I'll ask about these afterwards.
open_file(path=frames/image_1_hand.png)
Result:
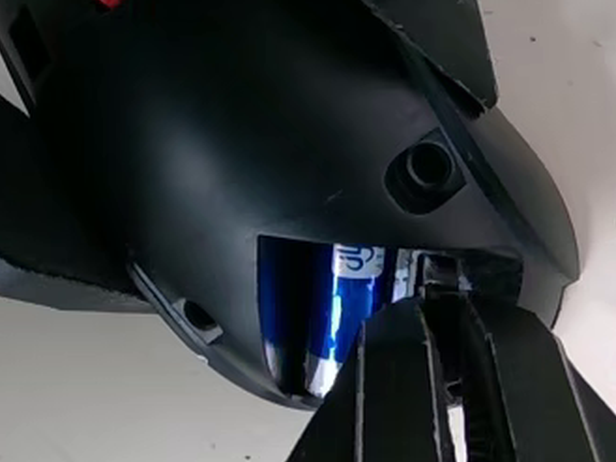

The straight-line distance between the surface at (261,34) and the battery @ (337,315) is 4 centimeters.
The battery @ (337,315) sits 11 centimeters from the camera.
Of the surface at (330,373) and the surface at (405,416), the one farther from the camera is the surface at (330,373).
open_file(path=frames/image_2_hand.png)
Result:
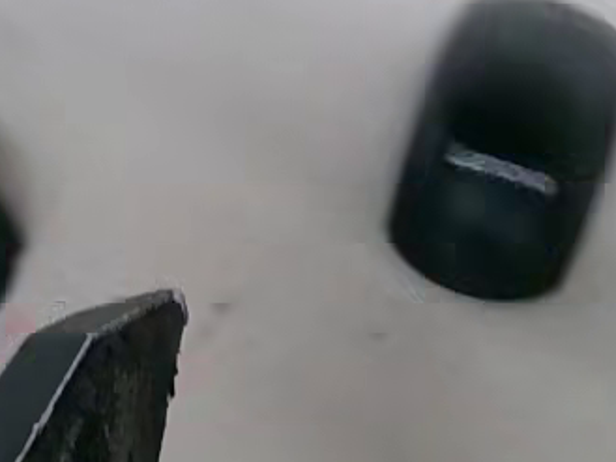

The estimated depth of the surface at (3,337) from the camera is 19 centimeters.
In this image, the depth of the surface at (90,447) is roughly 7 centimeters.
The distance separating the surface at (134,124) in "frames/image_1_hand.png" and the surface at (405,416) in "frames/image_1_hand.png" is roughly 5 centimeters.
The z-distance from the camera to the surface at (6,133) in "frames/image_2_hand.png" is 22 centimeters.
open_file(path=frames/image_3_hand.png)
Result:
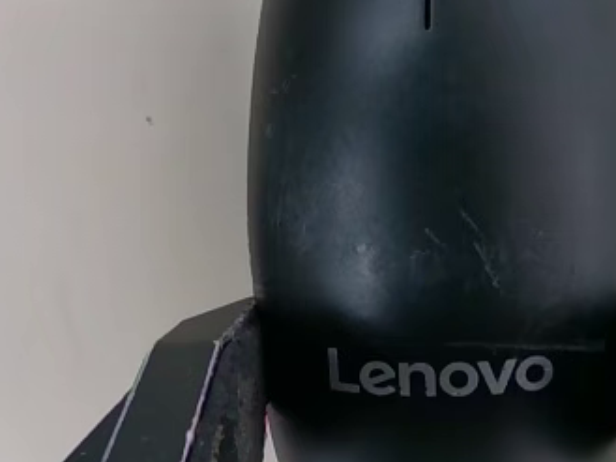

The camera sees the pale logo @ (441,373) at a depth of 8 centimeters.
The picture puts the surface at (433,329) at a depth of 8 centimeters.
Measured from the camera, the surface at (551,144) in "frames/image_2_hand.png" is 19 centimeters away.
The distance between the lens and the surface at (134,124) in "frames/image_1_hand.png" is 10 centimeters.
